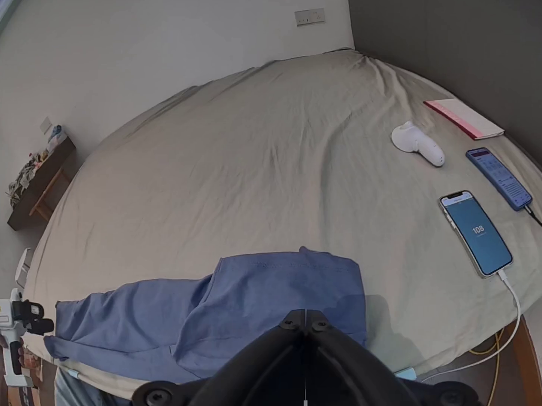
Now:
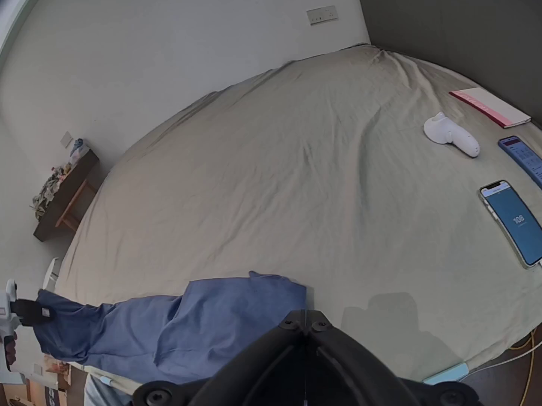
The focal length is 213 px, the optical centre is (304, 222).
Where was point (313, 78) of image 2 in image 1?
[292, 79]
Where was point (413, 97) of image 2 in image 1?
[386, 104]
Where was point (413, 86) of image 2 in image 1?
[388, 94]
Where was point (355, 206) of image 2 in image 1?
[313, 209]
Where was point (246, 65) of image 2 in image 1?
[228, 61]
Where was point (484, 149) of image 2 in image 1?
[450, 159]
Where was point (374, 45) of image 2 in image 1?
[357, 51]
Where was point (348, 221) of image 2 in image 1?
[305, 223]
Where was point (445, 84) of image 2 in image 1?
[420, 93]
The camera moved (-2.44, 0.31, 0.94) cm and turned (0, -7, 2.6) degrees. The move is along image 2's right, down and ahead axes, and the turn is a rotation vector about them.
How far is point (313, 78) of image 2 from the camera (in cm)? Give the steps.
Match in image 1: (292, 79)
Lens distortion: too large to triangulate
Depth by eye: about 76.1 cm
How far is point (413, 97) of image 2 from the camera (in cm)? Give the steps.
Match in image 1: (386, 104)
Lens distortion: too large to triangulate
Depth by eye: about 47.4 cm
